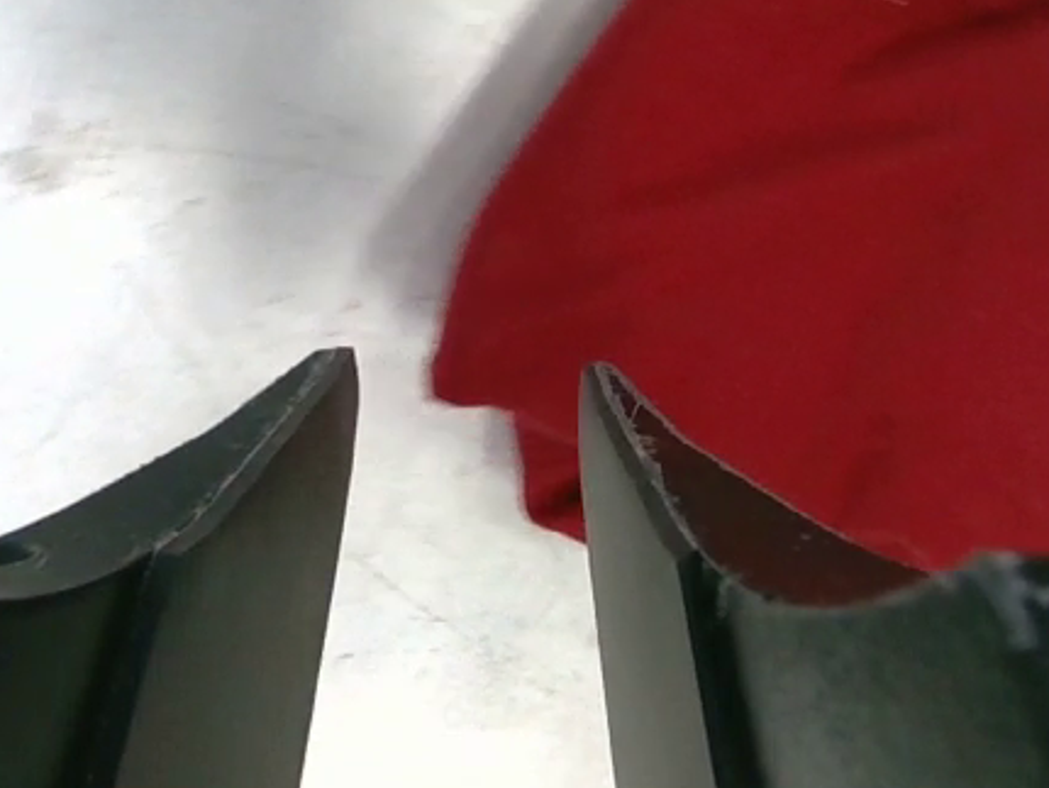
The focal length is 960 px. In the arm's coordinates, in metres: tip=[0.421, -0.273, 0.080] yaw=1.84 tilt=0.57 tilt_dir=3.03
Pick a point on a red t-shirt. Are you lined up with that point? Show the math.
Red t-shirt: pixel (940, 140)
Going straight down, the gripper lands at: (408, 244)
Error right in the image: about 0.122 m
Error up in the image: about 0.019 m
Image right, in the arm's axes = (cos(yaw), sin(yaw)) = (cos(1.84), sin(1.84)) = (-0.266, 0.964)
Image up, in the arm's axes = (-sin(yaw), cos(yaw)) = (-0.964, -0.266)
Move = error right * image right + error up * image up = 0.122 * (-0.266, 0.964) + 0.019 * (-0.964, -0.266) = (-0.051, 0.113) m
New position = tip + move = (0.421, -0.273) + (-0.051, 0.113) = (0.370, -0.160) m
Distance to move = sqrt((-0.051)^2 + 0.113^2) = 0.124 m
Lined up (within 0.02 m)? 0.124 >= 0.02, so no
